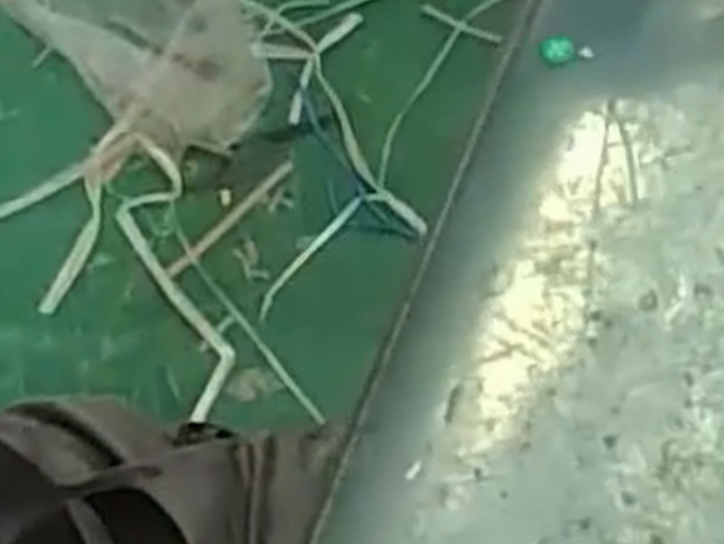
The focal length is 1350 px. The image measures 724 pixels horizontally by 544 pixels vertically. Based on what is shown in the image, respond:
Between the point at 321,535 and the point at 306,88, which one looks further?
the point at 306,88

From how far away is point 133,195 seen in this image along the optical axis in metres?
1.277

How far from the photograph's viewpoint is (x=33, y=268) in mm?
1263

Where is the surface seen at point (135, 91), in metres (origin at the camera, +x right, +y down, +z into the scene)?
(-0.218, -0.175, 1.315)

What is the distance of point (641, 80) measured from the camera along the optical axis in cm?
43.1

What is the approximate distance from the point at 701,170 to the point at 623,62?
0.045 m

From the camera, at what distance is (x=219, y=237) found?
4.126ft

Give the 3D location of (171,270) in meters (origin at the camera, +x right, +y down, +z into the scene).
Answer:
(-0.172, -0.003, 1.249)

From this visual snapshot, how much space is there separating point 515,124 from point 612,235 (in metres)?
0.049

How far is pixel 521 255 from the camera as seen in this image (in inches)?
16.36

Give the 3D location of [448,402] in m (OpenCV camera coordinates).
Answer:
(0.026, 0.038, 0.400)

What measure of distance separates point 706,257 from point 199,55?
0.960 metres

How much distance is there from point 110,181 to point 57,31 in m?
0.178

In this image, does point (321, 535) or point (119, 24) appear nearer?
point (321, 535)

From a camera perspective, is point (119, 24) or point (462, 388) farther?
point (119, 24)

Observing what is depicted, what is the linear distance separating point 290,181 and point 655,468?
90.6cm

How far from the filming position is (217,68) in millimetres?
1303

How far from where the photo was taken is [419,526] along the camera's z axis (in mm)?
390

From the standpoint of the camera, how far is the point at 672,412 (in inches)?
15.53

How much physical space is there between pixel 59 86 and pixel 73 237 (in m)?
0.168

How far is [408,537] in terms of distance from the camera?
38.9 cm
